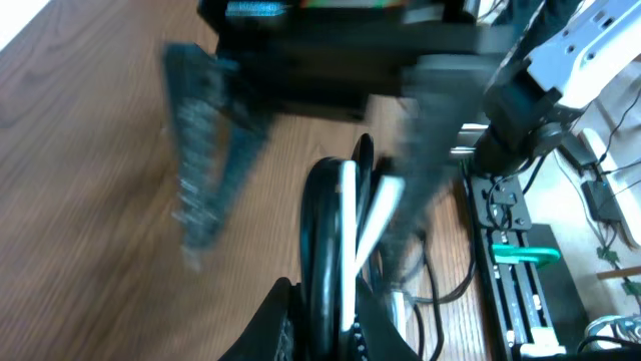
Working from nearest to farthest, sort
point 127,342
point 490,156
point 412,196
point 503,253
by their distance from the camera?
point 412,196
point 127,342
point 503,253
point 490,156

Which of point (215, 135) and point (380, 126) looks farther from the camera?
point (380, 126)

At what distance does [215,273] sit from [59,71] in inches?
17.14

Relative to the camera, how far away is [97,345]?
1.044 feet

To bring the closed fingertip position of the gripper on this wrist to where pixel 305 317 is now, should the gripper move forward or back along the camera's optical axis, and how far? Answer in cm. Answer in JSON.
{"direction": "back", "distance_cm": 2.0}

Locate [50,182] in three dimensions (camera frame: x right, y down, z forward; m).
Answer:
(-0.347, 0.001, 0.410)

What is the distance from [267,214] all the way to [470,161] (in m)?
0.285

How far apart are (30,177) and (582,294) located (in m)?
1.757

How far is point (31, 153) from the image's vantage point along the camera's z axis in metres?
0.429

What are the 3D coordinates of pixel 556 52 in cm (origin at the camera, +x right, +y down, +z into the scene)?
(22.8, -12.5, 31.4)

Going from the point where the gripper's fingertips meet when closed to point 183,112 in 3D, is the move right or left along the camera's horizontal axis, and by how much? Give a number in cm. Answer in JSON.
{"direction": "left", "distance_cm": 5.2}

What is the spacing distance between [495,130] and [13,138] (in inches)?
24.90

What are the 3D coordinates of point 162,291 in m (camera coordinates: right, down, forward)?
(-0.174, 0.120, 0.352)

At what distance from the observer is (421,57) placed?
0.322 feet

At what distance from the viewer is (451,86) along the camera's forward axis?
9.5cm

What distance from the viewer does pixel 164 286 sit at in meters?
0.354

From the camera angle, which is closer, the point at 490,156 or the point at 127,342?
the point at 127,342

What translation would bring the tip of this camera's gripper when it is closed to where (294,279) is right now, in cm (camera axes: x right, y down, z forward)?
(-3.1, 7.8, 27.6)

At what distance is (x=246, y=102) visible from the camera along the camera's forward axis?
0.477 ft

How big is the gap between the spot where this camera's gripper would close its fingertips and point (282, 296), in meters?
0.017

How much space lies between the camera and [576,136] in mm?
1818

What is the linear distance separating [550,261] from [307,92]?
1.301ft

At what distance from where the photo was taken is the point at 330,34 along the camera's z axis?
108 mm

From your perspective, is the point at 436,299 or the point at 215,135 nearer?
the point at 215,135

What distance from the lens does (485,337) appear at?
0.356 meters

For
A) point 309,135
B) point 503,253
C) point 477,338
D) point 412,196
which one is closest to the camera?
point 412,196

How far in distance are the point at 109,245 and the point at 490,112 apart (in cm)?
46.8
